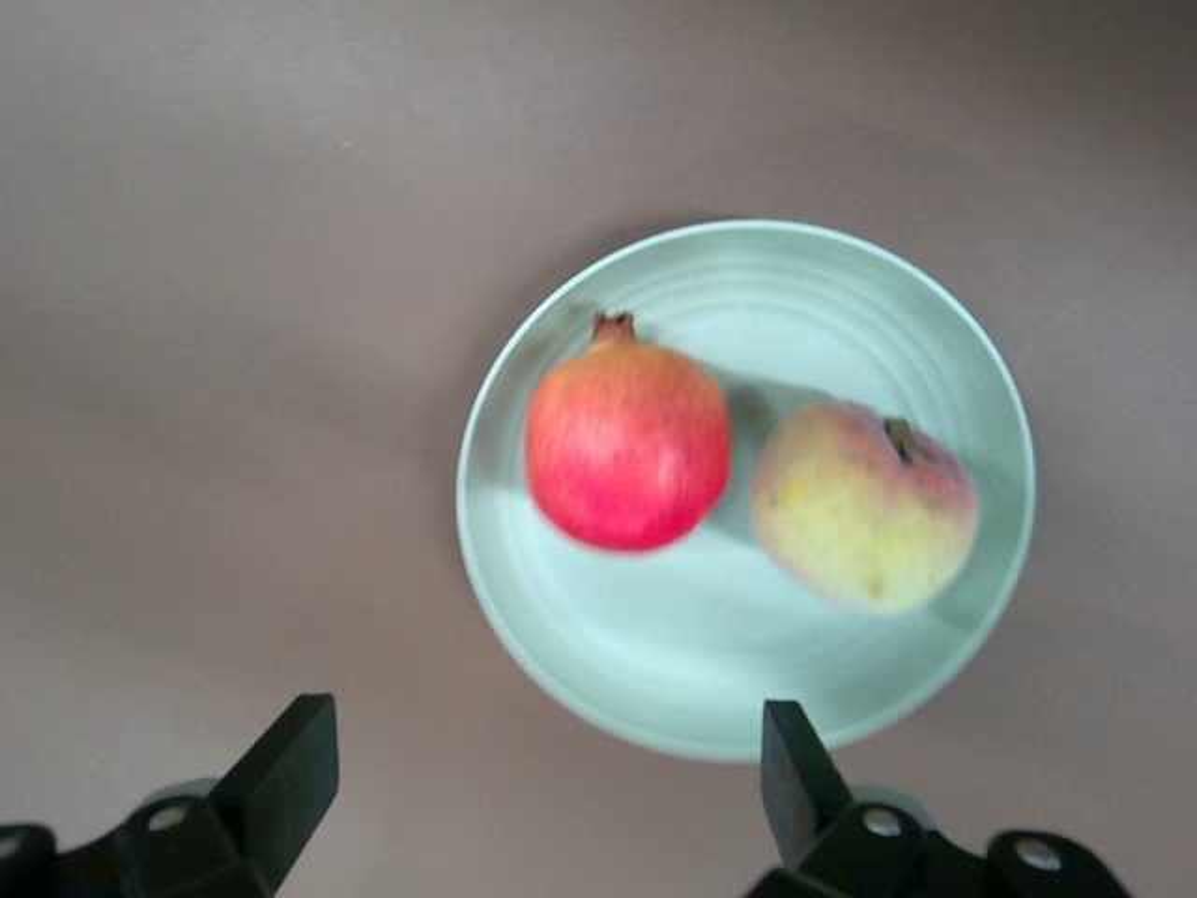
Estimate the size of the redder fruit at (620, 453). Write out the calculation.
Actual size: about 7.5 cm
Edges: (565, 530), (688, 358)
Size in pixels = sqrt((688 - 565)^2 + (530 - 358)^2) = 211 px
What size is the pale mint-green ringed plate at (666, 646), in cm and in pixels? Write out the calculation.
Actual size: about 22.6 cm
Edges: (457, 492), (1033, 492)
Size in pixels = 1033 - 457 = 576 px
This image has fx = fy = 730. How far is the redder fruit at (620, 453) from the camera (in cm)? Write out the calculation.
Distance from the camera = focal length * actual size / size in pixels = 730 * 7.5 / 211 = 25.9 cm
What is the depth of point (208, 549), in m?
0.338
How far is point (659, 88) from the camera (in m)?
0.269
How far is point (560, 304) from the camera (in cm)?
27.1
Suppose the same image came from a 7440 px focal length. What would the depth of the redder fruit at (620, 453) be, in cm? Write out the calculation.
Distance from the camera = focal length * actual size / size in pixels = 7440 * 7.5 / 211 = 264.5 cm
